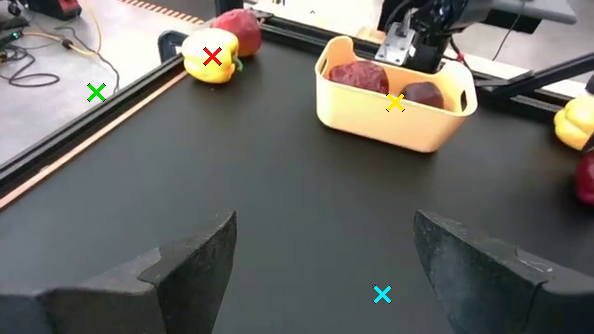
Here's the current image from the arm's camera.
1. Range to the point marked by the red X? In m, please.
0.437
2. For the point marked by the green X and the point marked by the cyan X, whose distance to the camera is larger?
point marked by the green X
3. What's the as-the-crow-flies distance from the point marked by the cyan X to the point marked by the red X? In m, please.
0.383
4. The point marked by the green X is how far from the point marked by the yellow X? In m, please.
2.020
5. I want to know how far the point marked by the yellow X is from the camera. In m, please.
0.365
